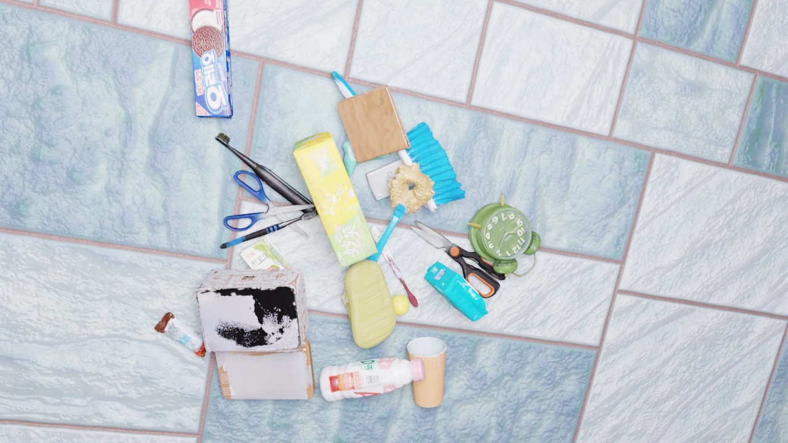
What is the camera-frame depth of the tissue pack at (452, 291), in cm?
106.8
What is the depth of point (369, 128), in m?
0.964
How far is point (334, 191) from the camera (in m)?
0.937
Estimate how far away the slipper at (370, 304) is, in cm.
106.5
